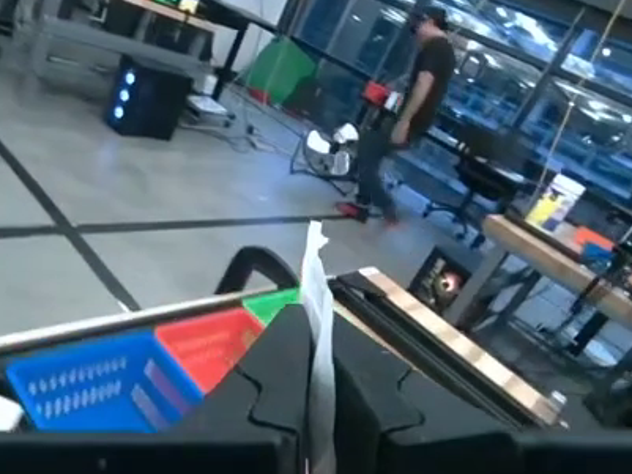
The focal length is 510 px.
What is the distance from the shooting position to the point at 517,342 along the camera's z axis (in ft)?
9.603

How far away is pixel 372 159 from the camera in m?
4.367

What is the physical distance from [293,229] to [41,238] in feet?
5.436

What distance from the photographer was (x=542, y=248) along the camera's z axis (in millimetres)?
1783

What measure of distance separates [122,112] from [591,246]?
9.086 feet

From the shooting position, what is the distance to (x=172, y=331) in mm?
400

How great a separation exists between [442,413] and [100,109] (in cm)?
400.0

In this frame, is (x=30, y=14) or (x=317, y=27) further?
(x=317, y=27)

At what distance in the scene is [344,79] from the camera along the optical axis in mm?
5229

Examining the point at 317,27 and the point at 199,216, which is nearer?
the point at 199,216

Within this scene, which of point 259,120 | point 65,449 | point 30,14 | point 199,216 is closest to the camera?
point 65,449

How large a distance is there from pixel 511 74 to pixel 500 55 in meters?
0.197

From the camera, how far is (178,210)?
9.163 feet

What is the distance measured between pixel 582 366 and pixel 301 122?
351.5cm

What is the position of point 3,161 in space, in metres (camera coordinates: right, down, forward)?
(-1.544, -0.375, 2.366)

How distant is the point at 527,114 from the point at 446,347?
14.425 feet

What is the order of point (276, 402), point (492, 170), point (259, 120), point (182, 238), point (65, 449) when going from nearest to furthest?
point (65, 449) < point (276, 402) < point (182, 238) < point (492, 170) < point (259, 120)

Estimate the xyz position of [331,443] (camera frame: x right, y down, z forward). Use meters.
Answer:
(0.002, 0.034, 0.083)

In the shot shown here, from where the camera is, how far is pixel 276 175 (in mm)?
4143

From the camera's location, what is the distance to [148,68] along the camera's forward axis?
10.567 feet

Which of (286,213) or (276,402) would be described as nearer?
(276,402)

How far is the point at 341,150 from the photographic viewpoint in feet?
14.647

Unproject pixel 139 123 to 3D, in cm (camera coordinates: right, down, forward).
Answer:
(-121.9, -78.1, 340.7)
